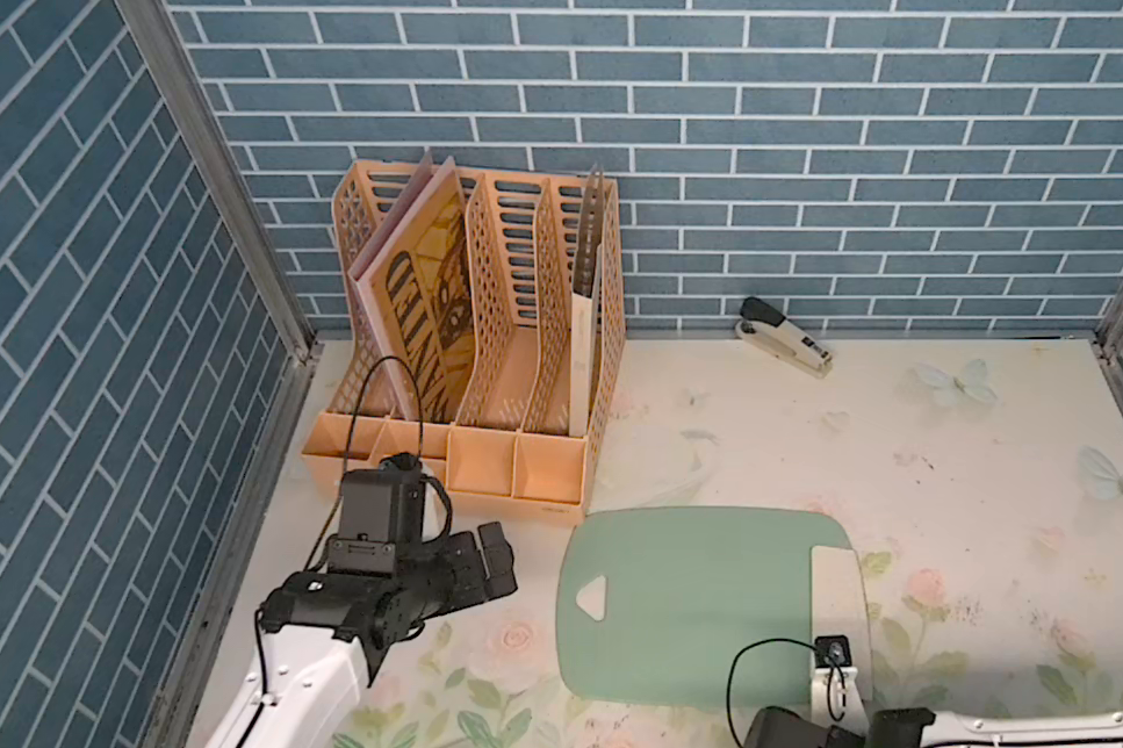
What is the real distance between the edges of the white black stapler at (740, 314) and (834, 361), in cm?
14.8
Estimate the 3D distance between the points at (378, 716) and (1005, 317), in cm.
98.6
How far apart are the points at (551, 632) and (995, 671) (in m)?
0.485
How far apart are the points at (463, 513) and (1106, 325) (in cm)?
95.3
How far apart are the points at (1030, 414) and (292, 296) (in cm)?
103.5
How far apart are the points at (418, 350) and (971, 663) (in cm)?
71.2
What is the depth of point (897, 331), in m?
1.284
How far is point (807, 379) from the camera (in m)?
1.191
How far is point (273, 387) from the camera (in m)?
1.225
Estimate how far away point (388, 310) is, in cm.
91.5
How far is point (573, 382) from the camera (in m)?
0.941
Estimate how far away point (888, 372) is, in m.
1.203
